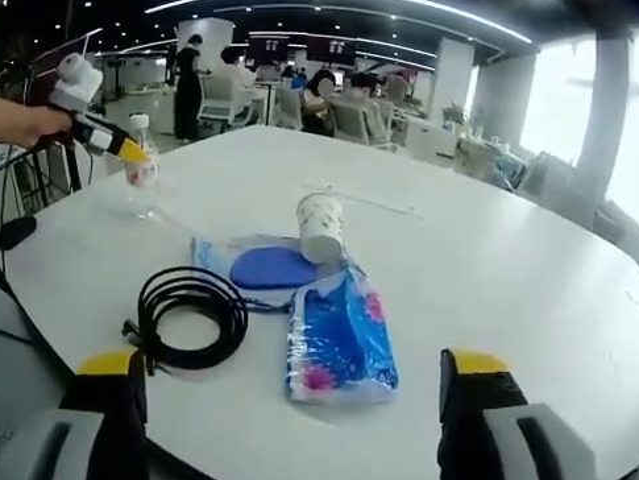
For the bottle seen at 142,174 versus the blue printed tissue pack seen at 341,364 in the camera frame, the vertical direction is up.
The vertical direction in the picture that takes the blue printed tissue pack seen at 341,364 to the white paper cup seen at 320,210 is up.
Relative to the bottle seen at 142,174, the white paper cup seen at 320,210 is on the right in the image.
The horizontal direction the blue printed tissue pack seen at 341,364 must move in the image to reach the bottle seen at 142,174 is left.
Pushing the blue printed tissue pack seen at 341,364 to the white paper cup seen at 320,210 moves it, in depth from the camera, farther
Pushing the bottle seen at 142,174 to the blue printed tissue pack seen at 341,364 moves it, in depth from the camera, closer
